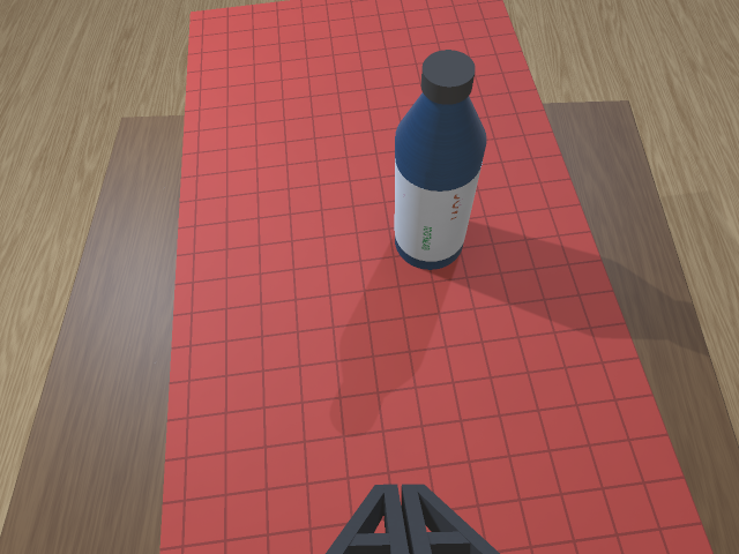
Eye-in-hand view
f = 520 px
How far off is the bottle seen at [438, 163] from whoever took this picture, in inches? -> 12.9 inches
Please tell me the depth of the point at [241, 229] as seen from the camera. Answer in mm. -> 473 millimeters
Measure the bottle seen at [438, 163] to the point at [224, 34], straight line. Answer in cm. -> 40.1 centimeters
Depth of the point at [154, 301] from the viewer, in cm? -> 44.3 centimeters
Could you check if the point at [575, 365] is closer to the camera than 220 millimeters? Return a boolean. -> False
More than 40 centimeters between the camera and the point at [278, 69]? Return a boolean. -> True
